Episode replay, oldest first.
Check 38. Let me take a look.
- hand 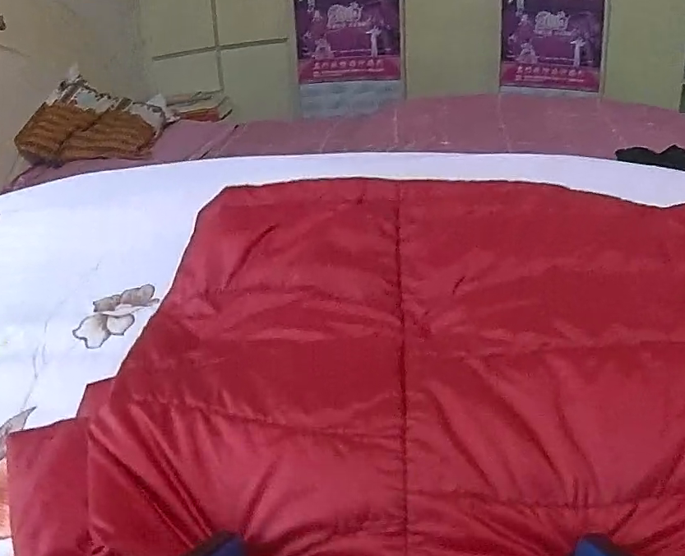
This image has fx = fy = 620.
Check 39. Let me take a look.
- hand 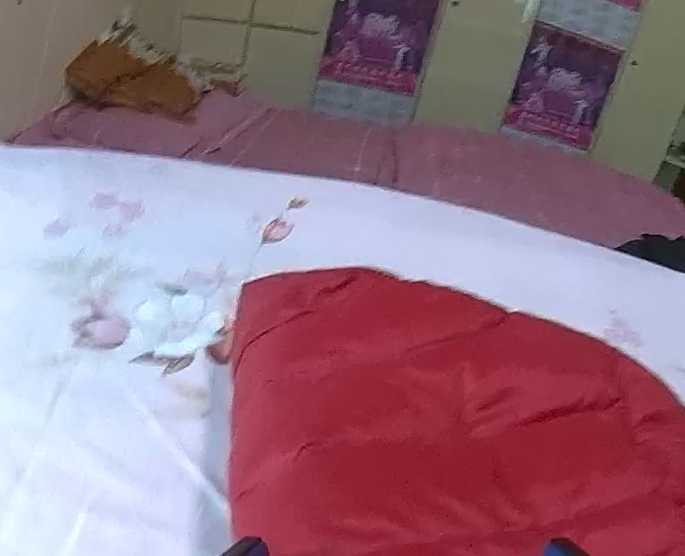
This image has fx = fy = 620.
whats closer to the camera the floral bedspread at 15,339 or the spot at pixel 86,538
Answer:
The spot at pixel 86,538 is nearer the lens.
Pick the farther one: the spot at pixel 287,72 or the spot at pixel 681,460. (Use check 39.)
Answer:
the spot at pixel 287,72
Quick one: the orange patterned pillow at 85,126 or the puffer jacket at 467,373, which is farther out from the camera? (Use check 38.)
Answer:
That's the orange patterned pillow.
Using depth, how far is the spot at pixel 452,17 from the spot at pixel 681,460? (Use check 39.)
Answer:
They're about 221.4 cm apart.
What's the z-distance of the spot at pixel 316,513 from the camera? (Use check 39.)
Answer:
It's 18.4 cm away.
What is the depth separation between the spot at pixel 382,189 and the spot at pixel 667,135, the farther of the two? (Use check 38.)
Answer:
About 113.9 cm.
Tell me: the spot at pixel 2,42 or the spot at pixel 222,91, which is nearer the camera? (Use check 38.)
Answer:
The spot at pixel 2,42 is nearer the lens.
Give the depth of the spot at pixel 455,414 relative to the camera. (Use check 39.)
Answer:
It's roughly 22.8 cm from the lens.
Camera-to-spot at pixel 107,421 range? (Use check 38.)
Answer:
15.9 cm, roughly.
